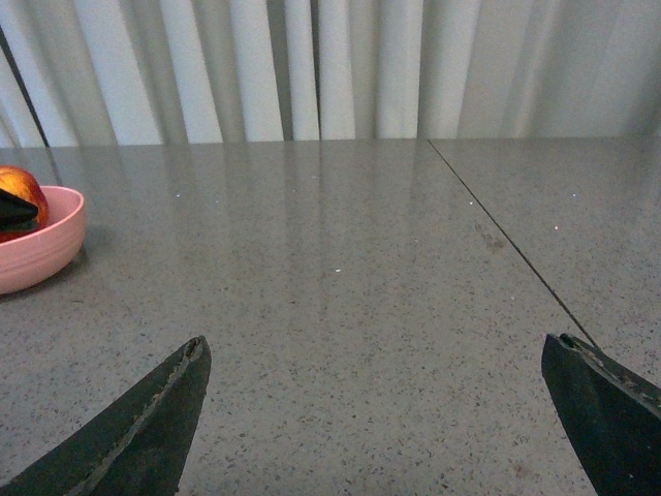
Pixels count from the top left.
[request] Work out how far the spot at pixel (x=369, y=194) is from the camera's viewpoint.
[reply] 50.9 cm
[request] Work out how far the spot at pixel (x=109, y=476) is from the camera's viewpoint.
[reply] 6.2 cm
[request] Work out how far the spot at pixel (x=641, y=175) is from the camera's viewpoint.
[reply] 56.2 cm
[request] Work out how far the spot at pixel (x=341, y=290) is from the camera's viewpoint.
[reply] 33.3 cm
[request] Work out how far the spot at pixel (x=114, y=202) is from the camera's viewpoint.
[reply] 50.3 cm
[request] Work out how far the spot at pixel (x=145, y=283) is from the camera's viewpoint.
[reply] 34.5 cm
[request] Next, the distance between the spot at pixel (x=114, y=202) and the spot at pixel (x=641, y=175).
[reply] 70.0 cm
